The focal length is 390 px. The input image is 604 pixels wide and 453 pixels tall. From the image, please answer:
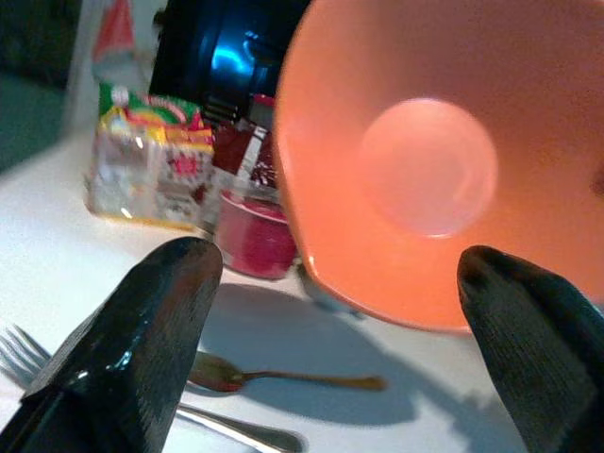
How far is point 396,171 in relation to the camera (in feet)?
0.806

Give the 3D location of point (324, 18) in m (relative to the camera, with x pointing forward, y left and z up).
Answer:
(0.213, -0.011, 0.117)

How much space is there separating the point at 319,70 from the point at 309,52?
0.45 inches

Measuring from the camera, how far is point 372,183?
9.62 inches

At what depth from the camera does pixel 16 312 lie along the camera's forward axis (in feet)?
0.882

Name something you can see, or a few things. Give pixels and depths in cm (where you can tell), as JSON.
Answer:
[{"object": "clear packet", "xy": [150, 170]}, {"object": "red container", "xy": [251, 232], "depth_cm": 45.1}]

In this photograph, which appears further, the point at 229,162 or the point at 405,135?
the point at 229,162

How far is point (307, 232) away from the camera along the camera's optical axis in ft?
0.642

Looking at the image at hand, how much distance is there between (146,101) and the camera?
559mm

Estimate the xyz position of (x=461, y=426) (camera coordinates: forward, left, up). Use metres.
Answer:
(0.321, -0.133, -0.170)

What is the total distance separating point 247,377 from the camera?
28.5 cm

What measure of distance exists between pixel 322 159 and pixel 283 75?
5.2cm

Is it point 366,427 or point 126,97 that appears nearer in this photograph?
point 366,427

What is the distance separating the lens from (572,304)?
0.225 ft

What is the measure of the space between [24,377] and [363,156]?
0.784 feet

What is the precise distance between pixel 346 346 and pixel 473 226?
0.196 metres

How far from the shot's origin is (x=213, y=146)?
55.1 cm

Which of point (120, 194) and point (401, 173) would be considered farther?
point (120, 194)
